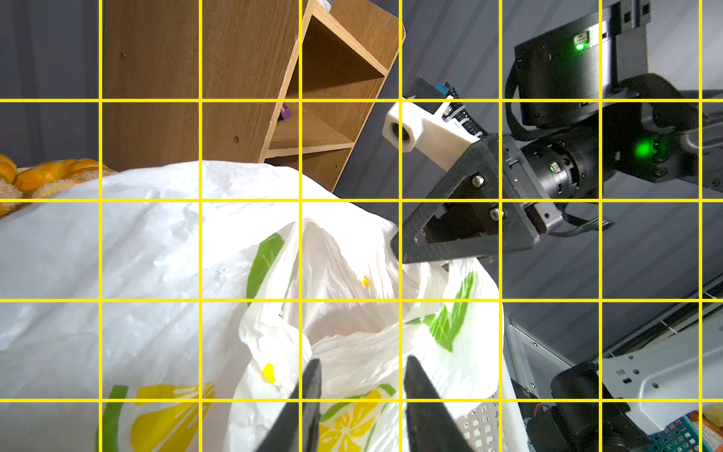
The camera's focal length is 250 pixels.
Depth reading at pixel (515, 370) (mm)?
516 millimetres.
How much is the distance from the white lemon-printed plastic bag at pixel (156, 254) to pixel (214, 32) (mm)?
276 millimetres.
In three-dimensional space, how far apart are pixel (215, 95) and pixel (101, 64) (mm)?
193 millimetres.
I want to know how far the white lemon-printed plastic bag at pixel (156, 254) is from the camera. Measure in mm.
111 millimetres.
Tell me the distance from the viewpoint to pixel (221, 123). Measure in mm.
306 millimetres.
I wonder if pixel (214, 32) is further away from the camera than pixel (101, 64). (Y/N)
N.
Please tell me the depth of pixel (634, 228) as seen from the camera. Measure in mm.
516 millimetres.
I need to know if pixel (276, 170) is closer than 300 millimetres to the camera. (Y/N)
Y.
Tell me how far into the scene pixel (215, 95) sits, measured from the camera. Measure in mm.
298 millimetres.
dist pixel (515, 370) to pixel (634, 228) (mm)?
364 millimetres.
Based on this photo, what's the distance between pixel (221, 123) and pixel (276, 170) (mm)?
202 millimetres.
